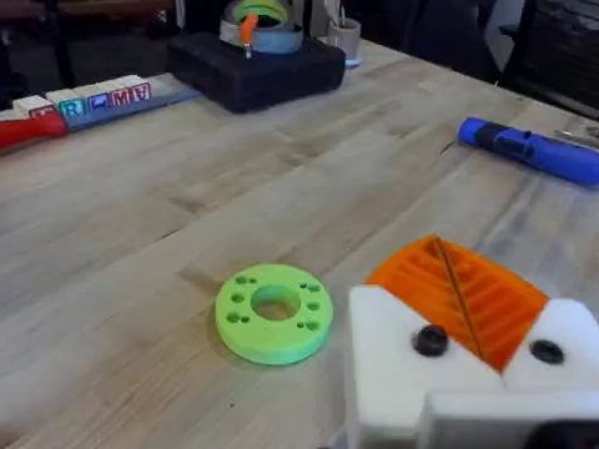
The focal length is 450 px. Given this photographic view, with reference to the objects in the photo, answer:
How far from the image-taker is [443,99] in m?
0.79

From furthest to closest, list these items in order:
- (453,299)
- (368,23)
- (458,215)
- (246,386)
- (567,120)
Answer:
(368,23), (567,120), (458,215), (246,386), (453,299)

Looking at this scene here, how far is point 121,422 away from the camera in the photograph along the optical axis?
11.20 inches

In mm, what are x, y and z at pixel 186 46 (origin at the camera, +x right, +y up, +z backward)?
(-161, 255, -665)

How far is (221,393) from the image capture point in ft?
1.00

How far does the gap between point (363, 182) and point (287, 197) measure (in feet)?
0.33

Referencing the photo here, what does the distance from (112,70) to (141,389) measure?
2747mm

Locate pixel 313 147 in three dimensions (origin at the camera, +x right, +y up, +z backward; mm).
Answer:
(19, 100, -592)

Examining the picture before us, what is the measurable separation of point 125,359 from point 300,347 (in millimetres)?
120

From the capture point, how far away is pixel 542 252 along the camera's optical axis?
46.6 cm

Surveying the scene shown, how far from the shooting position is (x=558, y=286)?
426 millimetres

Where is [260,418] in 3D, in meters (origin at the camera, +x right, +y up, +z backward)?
(-0.025, -0.125, -0.294)

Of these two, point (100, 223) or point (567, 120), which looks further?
point (567, 120)

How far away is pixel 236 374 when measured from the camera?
31.7cm

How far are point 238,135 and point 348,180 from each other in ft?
0.53

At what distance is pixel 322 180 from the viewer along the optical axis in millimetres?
533

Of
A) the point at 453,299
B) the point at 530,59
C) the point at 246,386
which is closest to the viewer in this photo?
the point at 453,299

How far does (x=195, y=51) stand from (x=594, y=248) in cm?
57.1

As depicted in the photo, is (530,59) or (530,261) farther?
(530,59)

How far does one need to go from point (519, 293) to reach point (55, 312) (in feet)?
1.07

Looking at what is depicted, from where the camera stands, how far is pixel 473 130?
63.2 cm

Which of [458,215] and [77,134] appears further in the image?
[77,134]

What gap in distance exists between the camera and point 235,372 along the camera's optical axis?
12.56 inches
